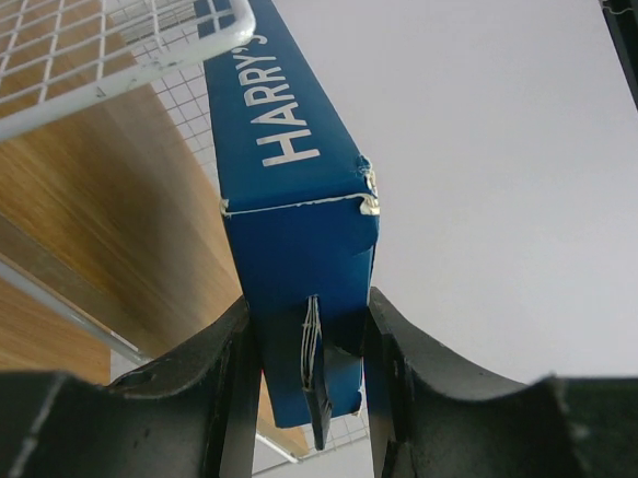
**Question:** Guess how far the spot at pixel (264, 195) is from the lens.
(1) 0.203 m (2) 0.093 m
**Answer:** (2) 0.093 m

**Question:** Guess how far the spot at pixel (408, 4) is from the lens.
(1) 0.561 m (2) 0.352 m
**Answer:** (1) 0.561 m

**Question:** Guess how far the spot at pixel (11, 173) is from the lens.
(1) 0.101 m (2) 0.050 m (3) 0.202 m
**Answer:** (1) 0.101 m

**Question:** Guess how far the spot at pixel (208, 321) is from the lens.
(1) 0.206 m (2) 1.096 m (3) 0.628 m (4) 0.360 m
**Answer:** (1) 0.206 m

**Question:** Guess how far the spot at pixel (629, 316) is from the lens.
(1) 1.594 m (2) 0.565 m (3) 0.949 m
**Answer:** (2) 0.565 m

